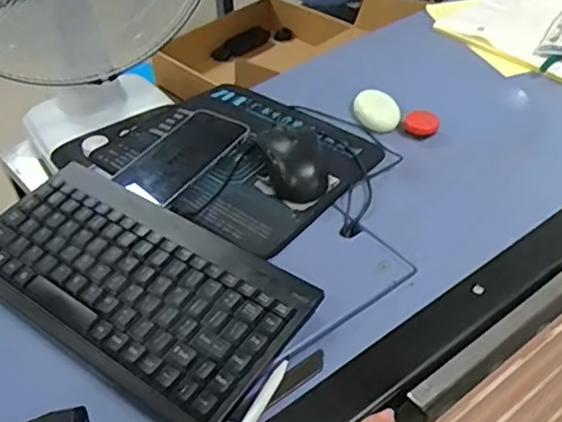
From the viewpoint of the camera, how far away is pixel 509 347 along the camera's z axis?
0.456 metres

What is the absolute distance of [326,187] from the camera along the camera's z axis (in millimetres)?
583

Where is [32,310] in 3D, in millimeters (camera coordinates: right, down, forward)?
(-197, 79, 463)

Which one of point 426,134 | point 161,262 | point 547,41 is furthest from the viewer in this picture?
point 547,41

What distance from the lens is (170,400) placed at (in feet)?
1.317

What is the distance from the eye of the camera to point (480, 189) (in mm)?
607

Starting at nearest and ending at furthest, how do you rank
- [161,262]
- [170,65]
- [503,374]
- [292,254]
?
[503,374], [161,262], [292,254], [170,65]

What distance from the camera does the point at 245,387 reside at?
41.0 cm

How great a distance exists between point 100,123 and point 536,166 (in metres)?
0.759

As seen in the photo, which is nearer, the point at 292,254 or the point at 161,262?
the point at 161,262

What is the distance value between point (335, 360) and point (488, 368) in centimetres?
11.0

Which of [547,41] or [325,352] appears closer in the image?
[325,352]

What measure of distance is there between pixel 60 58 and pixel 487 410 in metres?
0.833

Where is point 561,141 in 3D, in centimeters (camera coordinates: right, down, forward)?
(29.8, -7.4, 65.4)

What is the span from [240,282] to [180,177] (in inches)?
6.56

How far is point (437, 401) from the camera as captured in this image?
424 millimetres

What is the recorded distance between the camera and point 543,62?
2.483ft

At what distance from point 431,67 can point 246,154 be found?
0.304 meters

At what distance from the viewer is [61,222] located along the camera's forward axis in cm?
52.1

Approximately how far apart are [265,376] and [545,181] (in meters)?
0.360

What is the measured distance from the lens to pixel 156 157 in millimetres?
611

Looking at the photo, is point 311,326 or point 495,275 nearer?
point 311,326

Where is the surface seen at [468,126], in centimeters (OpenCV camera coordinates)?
(21.3, -9.6, 69.3)
